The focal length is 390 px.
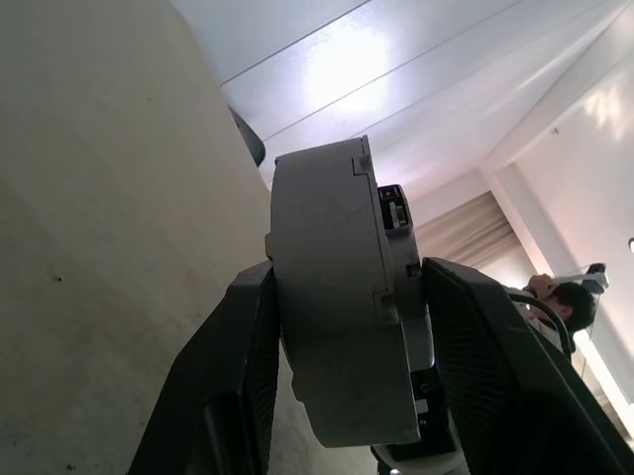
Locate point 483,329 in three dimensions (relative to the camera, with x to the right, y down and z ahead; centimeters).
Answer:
(2.9, 1.5, 6.8)

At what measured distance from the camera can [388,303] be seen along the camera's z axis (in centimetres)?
8.8

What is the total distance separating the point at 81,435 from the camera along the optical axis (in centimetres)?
13.3

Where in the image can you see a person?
[567,297]

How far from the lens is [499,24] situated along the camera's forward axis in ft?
3.966

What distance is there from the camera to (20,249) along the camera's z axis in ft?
0.476

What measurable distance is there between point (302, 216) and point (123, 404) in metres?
0.118

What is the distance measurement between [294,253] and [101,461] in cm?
11.0

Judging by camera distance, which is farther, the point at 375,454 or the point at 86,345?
the point at 375,454

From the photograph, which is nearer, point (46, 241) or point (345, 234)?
point (345, 234)

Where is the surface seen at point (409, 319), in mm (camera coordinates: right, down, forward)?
(23, 19, 96)

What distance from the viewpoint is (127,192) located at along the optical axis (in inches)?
9.30

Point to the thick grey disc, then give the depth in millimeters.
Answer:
[338,297], 89 millimeters

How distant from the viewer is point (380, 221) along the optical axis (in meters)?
0.096

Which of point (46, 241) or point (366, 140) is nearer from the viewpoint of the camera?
point (366, 140)

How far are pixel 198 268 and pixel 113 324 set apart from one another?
11.2cm

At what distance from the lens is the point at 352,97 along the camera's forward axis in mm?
1236

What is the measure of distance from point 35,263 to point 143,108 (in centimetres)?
21.5

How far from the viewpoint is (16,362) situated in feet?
0.406
